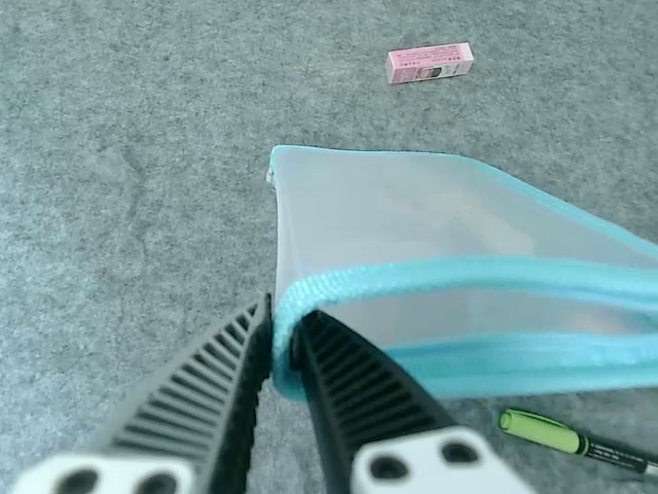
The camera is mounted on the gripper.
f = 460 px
How far does pixel (105, 242) lie from the point of view of this shot?
[a] 18.4in
[b] 10.6in
=> b
Does pixel (150, 163) appear deeper in the image than pixel (248, 412)?
[a] No
[b] Yes
=> b
From this vantage point, how far off is pixel (576, 14)?
[a] 8.2in
[b] 12.9in
[c] 5.2in
[d] 20.3in
=> b
How far is pixel (77, 440) from where the picture was taken?
[a] 19.9in
[b] 9.5in
[c] 41.7in
=> b
